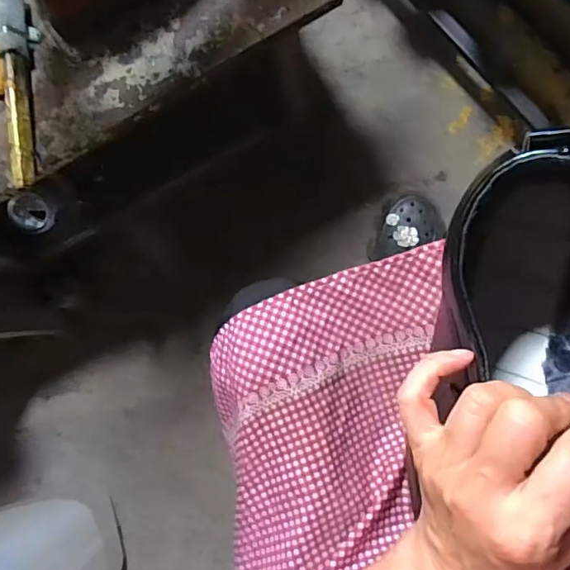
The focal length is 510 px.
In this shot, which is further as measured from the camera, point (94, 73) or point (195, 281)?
point (195, 281)

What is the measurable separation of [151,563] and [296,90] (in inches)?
30.10

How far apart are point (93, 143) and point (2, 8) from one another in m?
0.14

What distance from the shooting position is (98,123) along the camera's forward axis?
0.47m

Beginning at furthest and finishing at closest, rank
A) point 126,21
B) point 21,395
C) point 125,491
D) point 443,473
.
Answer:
point 21,395 → point 125,491 → point 126,21 → point 443,473

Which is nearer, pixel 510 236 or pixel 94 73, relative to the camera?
pixel 510 236

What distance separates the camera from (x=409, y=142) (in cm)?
83.8

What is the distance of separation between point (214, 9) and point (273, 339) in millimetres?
313

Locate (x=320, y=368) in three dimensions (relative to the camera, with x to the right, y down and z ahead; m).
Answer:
(0.028, 0.066, 0.407)

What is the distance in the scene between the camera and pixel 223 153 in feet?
2.30

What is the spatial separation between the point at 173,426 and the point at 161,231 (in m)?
0.32

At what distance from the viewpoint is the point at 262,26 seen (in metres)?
0.46

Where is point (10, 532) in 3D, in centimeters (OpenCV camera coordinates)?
(-34.2, 30.5, 62.4)

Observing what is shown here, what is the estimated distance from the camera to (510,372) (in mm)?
338

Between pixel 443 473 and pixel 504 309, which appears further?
pixel 504 309

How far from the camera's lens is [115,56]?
0.47m

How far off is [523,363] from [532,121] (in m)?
0.53

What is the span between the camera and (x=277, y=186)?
0.72 metres

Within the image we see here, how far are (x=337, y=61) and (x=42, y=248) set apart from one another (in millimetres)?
555

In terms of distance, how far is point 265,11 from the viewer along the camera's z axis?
1.517 feet

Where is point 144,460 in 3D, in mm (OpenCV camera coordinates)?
(-231, 284, 823)

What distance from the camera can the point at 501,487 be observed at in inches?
7.81

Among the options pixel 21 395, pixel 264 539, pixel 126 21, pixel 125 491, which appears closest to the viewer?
pixel 264 539
